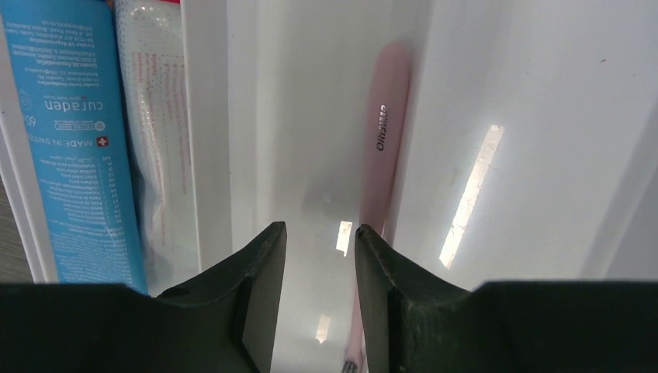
**In this wrist-cam shot, is the blue toothpaste tube at <58, 31> on the left or the right side of the fingers?
A: right
B: left**
B: left

**In a straight line, how far is the pink toothbrush at <389, 85> from the fingertips?
A: 4.7 centimetres
B: 9.9 centimetres
C: 14.4 centimetres
D: 6.9 centimetres**
D: 6.9 centimetres

**What's the approach-axis offset to the blue toothpaste tube at <58, 31> from the fingertips?
A: 2.3 centimetres
B: 1.1 centimetres**
A: 2.3 centimetres

